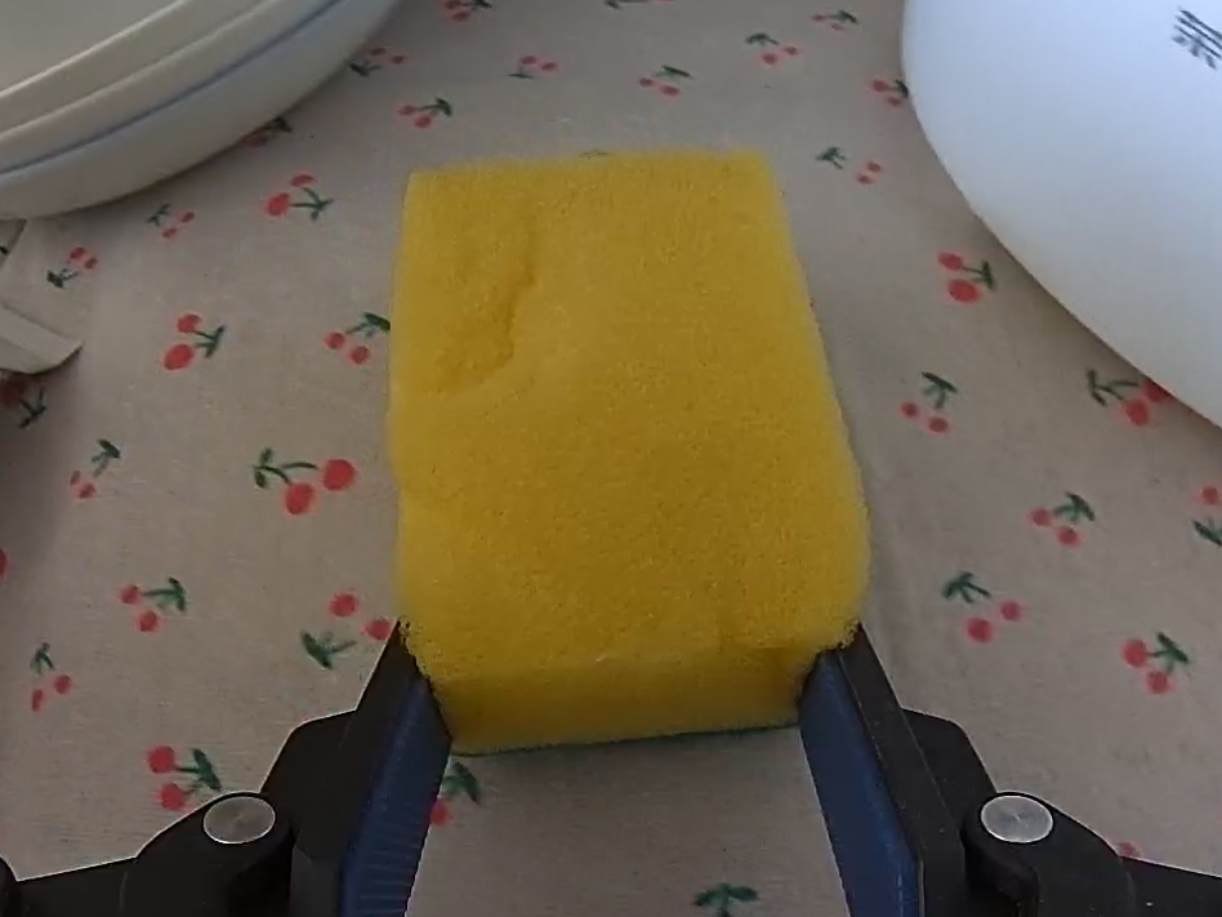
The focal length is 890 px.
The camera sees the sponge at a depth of 4.3 inches.
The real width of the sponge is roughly 2.3 inches.
